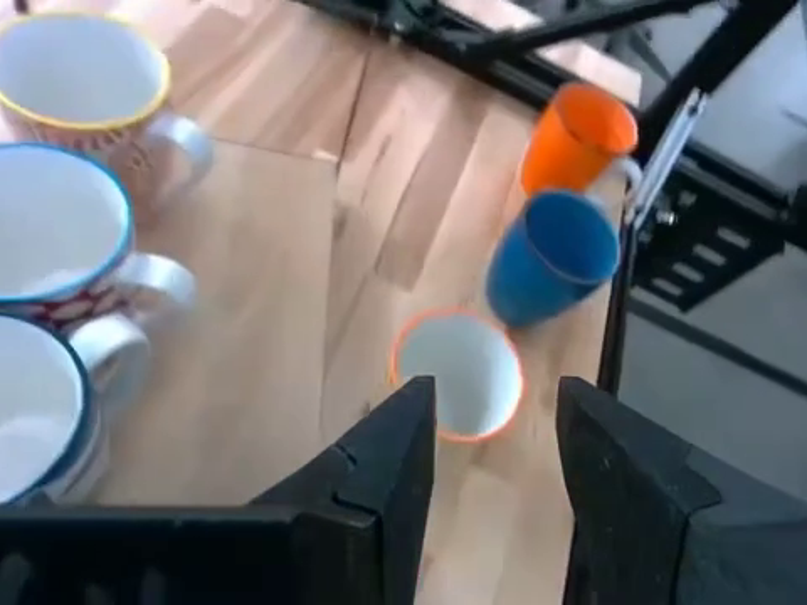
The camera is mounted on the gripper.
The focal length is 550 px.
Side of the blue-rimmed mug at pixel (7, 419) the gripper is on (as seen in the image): right
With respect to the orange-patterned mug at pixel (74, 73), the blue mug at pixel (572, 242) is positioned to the right in the frame.
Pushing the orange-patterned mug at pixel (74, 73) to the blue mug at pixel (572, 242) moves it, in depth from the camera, farther
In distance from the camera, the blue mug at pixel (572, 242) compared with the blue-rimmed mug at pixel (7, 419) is farther.
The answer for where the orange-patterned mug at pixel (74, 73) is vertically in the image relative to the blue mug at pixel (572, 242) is up.
